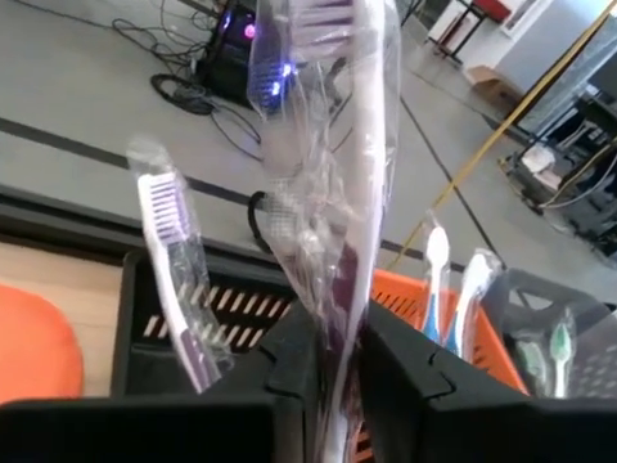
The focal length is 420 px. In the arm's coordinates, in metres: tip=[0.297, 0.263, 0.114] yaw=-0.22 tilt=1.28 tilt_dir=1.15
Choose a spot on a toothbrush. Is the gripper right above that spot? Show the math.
Toothbrush: at (437, 251)
Going straight down, the gripper lands at: (168, 461)
Offset right in the image ≈ 0.125 m
Offset up in the image ≈ 0.132 m
Image right, in the arm's axes = (cos(yaw), sin(yaw)) = (cos(-0.22), sin(-0.22)) = (0.976, -0.218)
Image up, in the arm's axes = (-sin(yaw), cos(yaw)) = (0.218, 0.976)
Move = offset right × image right + offset up × image up = 0.125 × (0.976, -0.218) + 0.132 × (0.218, 0.976) = (0.151, 0.102) m
New position = tip + move = (0.297, 0.263) + (0.151, 0.102) = (0.448, 0.365) m
Length of the move = √(0.151² + 0.102²) = 0.182 m
Lined up (within 0.02 m)? 0.182 ≥ 0.02, so no
